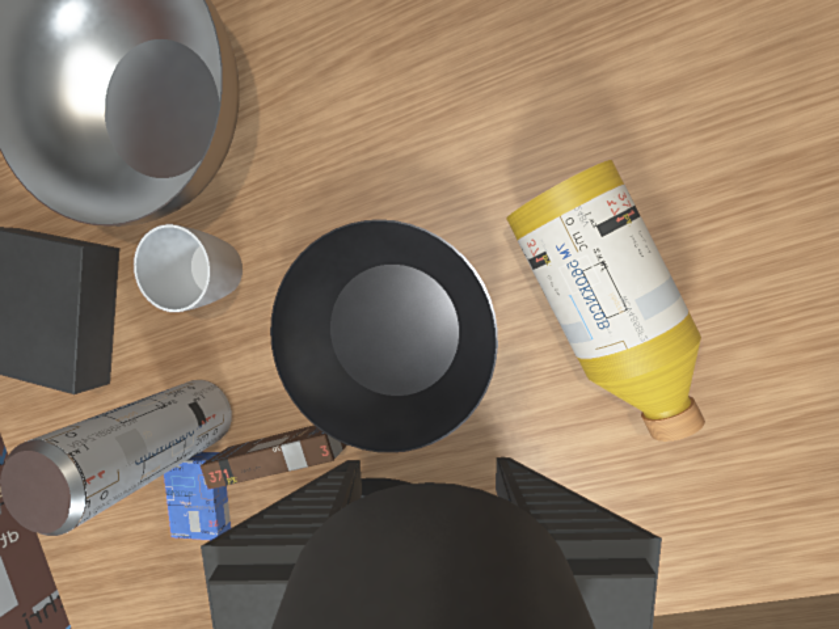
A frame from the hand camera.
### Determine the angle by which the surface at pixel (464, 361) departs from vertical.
42°

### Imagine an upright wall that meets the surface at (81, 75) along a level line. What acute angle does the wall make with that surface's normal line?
36°

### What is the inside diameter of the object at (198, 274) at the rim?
5.5 cm

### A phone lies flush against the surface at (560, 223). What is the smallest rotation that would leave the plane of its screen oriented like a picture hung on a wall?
71°

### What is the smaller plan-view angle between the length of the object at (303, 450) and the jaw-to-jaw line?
16°

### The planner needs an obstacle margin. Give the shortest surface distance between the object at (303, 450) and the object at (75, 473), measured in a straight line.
0.8 cm

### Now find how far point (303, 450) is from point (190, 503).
12.4 cm

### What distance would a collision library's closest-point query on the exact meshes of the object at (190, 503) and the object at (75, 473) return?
0.8 cm

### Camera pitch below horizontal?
77°

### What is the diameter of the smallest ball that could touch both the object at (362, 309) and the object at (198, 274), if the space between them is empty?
4.5 cm

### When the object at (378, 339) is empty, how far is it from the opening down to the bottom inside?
3.6 cm

